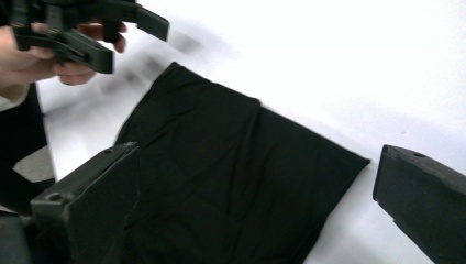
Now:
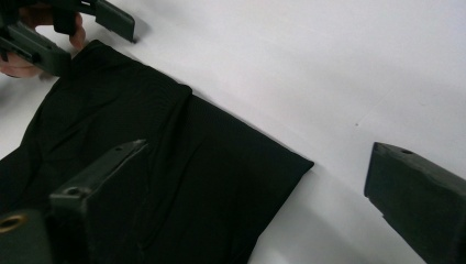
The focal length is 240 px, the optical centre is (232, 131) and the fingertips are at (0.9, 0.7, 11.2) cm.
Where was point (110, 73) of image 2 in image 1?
[187, 88]
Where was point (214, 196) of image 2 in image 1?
[289, 185]
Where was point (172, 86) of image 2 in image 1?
[242, 99]
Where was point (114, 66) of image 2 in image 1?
[190, 83]
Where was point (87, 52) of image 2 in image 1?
[168, 72]
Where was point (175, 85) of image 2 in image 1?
[244, 98]
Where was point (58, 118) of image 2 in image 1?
[148, 122]
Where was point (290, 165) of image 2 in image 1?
[349, 162]
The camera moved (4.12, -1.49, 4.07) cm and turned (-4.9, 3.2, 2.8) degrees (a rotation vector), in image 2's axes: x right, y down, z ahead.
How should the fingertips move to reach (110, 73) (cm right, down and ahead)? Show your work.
In image 1: (187, 88)
Lens distortion: small
Corrected for the turn = (187, 88) rotated by (4.9, -3.2, -2.8) degrees = (169, 68)
Parallax in x = 169 − 110 = 59 px
Pixels from centre = 169 − 232 = -63 px
Depth = (focal length × move right − pixels from centre × move ahead) / parallax = (240 × 4.12 − (-63) × 4.07) / 59 = (988.8 − (-256.41)) / 59 = 1245.21 / 59 = 21.1 cm
Right of the camera ≈ -10.9 cm
Down from the camera ≈ -5.2 cm
Offset = (right, down, depth) − fingertips = (-10.9, -5.2, 21.1) − (0.9, 0.7, 11.2) = (-11.8, -5.9, 9.9) cm
Would the fingertips close on that exact spot? no
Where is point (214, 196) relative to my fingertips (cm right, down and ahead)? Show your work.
In image 1: (289, 185)
Lens distortion: small
Corrected for the turn = (289, 185) rotated by (4.9, -3.2, -2.8) degrees = (276, 161)
Parallax in x = 276 − 214 = 62 px
Pixels from centre = 276 − 232 = 44 px
Depth = (focal length × move right − pixels from centre × move ahead) / parallax = (240 × 4.12 − 44 × 4.07) / 62 = (988.8 − 179.08) / 62 = 809.72 / 62 = 13.1 cm
Right of the camera = (x − centre x) × depth / focal length = (214 − 232) × 13.1 / 240 = -1.0 cm
Down from the camera = (y − centre y) × depth / focal length = (196 − 131) × 13.1 / 240 = 3.5 cm
Offset = (right, down, depth) − fingertips = (-1.0, 3.5, 13.1) − (0.9, 0.7, 11.2) = (-1.9, 2.8, 1.9) cm
Would the fingertips close on that exact spot? no
